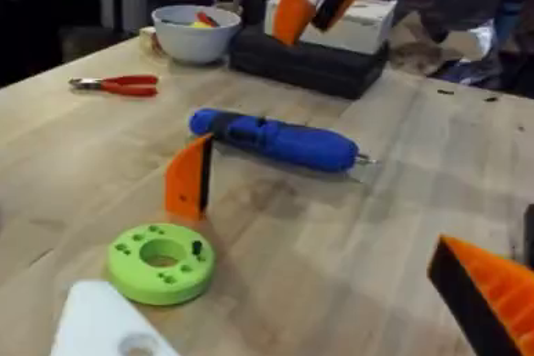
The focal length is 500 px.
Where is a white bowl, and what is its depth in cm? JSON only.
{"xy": [195, 35], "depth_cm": 81.6}
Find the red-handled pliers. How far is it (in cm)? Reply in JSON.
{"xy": [116, 83], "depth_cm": 76.9}
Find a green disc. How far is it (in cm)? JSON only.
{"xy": [162, 264], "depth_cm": 43.3}
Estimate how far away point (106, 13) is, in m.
2.814
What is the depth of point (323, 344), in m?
0.377
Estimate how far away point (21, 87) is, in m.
0.749
